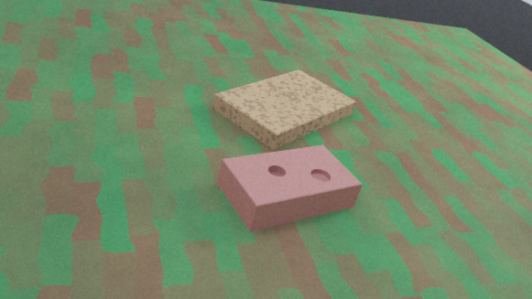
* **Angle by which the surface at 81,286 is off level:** 0°
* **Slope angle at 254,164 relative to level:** 0°
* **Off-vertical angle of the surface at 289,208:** 0°
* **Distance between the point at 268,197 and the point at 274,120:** 10 centimeters
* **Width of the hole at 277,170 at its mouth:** 1 centimeter
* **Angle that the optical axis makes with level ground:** 32°
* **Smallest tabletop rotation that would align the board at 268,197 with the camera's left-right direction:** 29°
